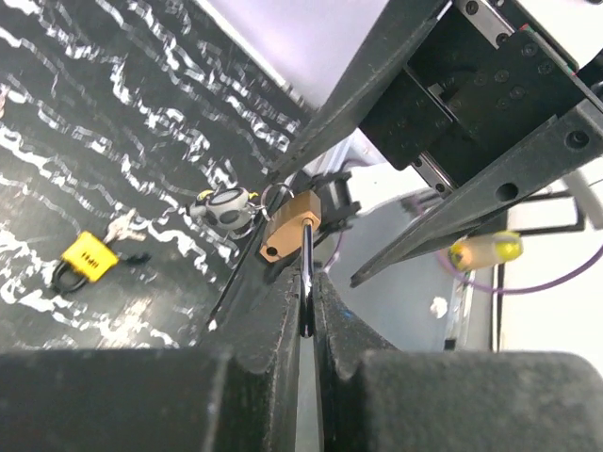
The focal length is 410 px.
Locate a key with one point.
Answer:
(227,207)

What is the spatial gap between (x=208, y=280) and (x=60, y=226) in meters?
0.191

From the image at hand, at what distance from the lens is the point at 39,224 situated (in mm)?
453

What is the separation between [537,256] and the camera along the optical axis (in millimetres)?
2595

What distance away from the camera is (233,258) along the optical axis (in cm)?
60.1

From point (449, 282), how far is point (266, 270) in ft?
1.715

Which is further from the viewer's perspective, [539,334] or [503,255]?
[539,334]

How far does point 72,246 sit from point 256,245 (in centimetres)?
26.2

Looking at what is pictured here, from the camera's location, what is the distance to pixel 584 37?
0.167 metres

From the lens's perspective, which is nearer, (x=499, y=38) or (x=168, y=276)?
(x=499, y=38)

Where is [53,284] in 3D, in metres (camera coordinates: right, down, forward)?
(-0.269, 0.064, 0.444)

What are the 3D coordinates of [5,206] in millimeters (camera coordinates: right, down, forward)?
(-315, -21, 438)

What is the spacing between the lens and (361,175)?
22.42 inches

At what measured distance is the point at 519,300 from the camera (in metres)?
2.555

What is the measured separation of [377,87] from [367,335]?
140mm

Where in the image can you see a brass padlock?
(288, 226)

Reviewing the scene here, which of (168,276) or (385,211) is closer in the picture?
(168,276)

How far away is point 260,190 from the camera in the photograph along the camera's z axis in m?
0.670

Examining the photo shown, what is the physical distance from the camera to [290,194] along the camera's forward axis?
0.701 m
